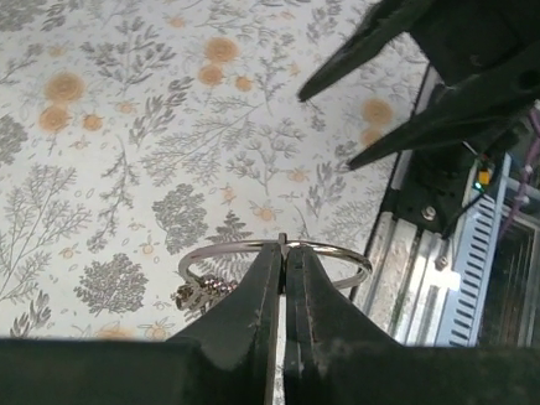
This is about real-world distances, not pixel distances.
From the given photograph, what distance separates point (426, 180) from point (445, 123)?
0.346 meters

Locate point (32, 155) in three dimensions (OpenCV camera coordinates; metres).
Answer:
(-0.238, -0.047, 0.493)

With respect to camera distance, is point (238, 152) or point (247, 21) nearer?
point (238, 152)

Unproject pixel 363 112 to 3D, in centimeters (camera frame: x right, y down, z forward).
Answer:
(11.2, -10.8, 57.1)

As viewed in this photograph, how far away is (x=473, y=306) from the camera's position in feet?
1.594

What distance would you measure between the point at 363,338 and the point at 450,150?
471 millimetres

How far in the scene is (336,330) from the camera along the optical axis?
0.081 m

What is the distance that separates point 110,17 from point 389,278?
0.441m

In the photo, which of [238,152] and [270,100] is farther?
[270,100]

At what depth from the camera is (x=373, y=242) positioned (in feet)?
1.650

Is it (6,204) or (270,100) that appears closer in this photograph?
(6,204)

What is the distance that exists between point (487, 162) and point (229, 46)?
1.116 feet

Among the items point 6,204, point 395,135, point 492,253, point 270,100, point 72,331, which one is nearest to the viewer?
point 395,135

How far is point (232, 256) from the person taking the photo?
1.562 ft

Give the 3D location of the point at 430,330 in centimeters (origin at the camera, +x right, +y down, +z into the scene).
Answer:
(15.9, 12.6, 46.9)

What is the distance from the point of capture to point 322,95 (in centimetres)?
57.3

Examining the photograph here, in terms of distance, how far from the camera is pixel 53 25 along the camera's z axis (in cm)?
56.3

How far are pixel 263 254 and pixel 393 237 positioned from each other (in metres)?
0.401

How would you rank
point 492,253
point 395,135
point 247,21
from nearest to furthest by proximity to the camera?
1. point 395,135
2. point 492,253
3. point 247,21

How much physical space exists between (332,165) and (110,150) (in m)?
0.236

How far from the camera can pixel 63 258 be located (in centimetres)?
45.4

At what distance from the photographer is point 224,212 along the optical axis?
49.4 centimetres

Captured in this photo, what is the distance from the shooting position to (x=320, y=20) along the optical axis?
2.052 ft
